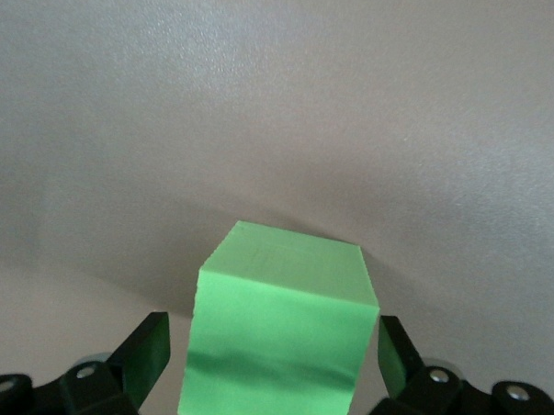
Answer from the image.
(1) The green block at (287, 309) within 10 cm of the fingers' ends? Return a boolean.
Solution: true
